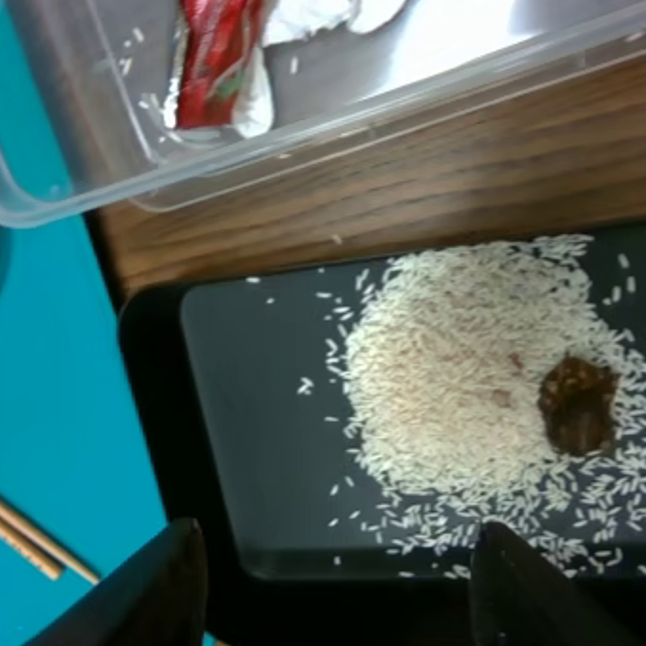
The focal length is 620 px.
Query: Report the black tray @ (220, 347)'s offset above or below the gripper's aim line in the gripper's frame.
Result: down by 2.5 inches
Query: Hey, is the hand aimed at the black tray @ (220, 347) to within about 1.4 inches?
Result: nope
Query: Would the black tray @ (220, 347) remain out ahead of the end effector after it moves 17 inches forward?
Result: nope
